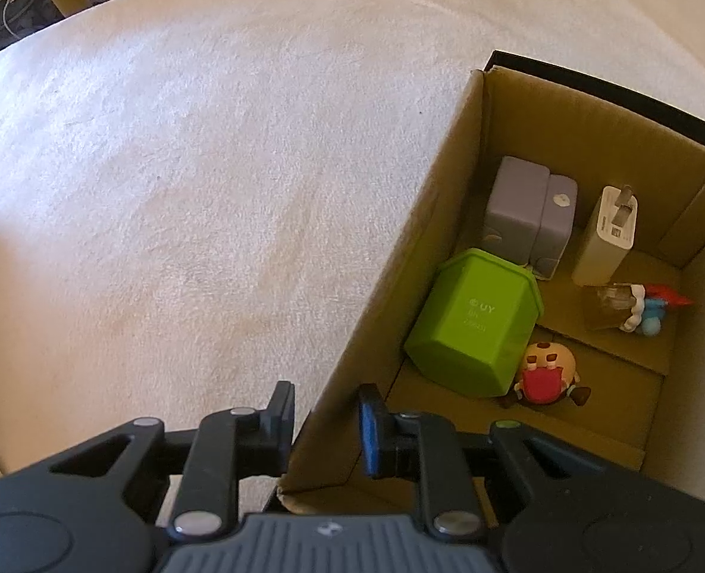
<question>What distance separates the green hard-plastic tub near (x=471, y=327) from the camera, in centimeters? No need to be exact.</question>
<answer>Looks like 16 cm.</answer>
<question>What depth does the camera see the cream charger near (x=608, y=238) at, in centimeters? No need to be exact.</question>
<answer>Somewhere near 17 cm.</answer>
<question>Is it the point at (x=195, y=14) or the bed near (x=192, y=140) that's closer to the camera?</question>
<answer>Going with the bed near (x=192, y=140).</answer>
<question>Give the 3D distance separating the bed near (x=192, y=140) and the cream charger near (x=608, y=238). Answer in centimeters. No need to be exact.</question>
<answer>Roughly 28 cm in a straight line.</answer>
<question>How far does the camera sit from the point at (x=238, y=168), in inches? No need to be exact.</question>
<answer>Depth: 11 in.</answer>
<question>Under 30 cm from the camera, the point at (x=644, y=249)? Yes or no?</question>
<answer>Yes.</answer>
